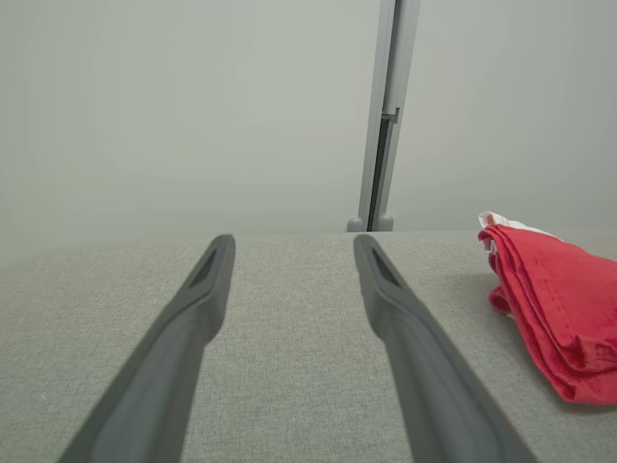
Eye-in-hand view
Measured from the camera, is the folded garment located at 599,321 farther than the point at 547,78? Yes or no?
no
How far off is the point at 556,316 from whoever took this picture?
23.5 centimeters
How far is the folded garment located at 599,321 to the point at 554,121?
77.6 centimeters
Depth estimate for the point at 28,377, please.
22.4 centimeters
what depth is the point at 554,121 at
78.9 centimeters
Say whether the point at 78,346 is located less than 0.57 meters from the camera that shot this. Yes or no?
yes
